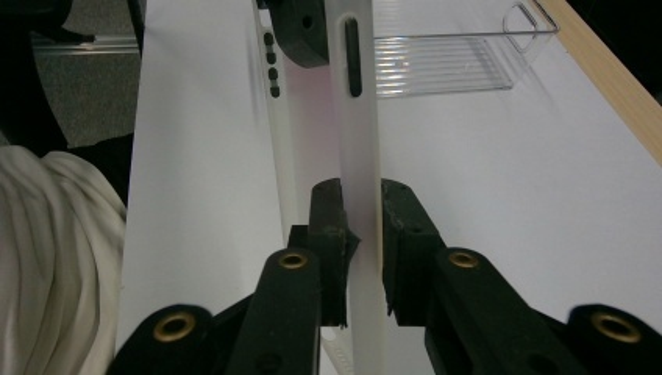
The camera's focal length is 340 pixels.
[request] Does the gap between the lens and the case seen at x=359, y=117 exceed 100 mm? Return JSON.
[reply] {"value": false}
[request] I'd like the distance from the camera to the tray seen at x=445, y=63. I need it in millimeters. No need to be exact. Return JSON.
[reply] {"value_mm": 385}
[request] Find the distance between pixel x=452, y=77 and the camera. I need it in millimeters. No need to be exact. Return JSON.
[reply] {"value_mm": 374}
